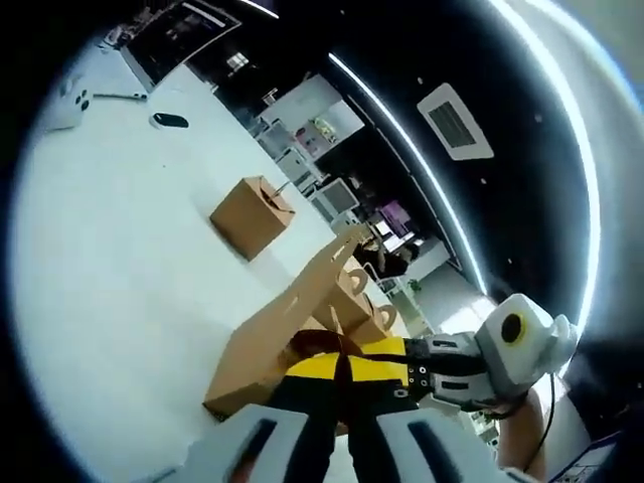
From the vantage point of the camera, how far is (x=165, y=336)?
124 mm

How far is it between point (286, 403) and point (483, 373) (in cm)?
16.5

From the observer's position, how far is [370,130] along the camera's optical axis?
14.739ft

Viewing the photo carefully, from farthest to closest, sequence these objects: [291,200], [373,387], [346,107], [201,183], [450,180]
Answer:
[346,107]
[450,180]
[291,200]
[201,183]
[373,387]

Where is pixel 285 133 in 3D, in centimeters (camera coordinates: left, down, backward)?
(76.5, -183.4, -267.7)

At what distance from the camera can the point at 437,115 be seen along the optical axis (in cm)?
189.7

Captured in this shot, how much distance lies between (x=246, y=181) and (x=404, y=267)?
2.49 meters

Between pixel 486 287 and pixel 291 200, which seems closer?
pixel 291 200

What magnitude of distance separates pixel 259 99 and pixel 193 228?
5386 millimetres

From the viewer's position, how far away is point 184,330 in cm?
14.6

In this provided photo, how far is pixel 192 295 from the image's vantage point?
0.18 meters

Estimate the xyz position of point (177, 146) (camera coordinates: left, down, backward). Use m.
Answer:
(0.304, -0.212, -0.276)

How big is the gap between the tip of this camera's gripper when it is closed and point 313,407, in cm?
5.9

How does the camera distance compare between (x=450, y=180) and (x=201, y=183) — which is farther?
(x=450, y=180)

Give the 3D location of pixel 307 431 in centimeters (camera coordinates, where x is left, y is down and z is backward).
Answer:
(1.0, 5.7, -5.3)

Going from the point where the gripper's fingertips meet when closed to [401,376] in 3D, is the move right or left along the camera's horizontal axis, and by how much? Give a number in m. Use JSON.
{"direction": "right", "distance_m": 0.049}

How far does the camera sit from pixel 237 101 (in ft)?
11.36

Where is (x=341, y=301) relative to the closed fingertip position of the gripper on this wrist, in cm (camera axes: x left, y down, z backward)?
(-1.0, 1.9, -21.1)

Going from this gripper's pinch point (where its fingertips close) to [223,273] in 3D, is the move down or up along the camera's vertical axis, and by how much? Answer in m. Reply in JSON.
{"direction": "up", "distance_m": 0.031}

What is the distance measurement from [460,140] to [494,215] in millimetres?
1267

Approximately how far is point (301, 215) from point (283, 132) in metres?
2.63

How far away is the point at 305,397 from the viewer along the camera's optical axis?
72mm

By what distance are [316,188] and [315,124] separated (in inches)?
64.81

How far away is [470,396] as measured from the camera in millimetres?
114

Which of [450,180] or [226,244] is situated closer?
[226,244]

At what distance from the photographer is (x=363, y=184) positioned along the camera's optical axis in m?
5.02

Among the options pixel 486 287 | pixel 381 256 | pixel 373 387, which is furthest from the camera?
pixel 486 287
